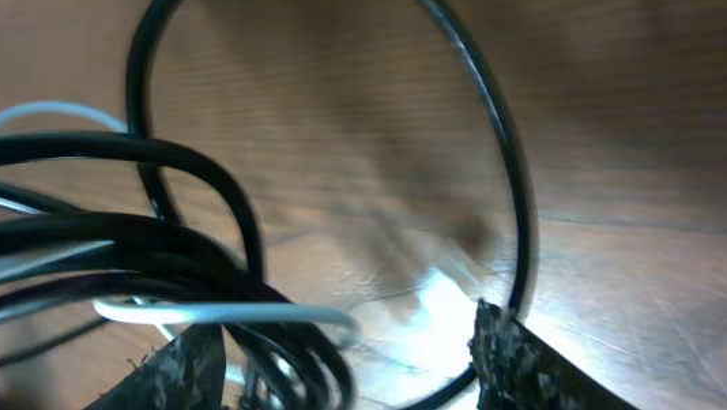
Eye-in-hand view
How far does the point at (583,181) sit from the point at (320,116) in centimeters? About 11.7 centimetres, straight-line.
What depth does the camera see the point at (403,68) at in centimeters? Looks like 19.2 centimetres.
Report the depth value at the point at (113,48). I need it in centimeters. I'd say 29.1 centimetres.
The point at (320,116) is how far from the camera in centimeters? It's roughly 21.4 centimetres from the lens.
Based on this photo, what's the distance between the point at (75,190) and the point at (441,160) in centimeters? My estimate is 28.8 centimetres.
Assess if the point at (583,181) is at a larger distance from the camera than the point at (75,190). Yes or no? no
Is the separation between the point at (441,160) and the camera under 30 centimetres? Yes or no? yes
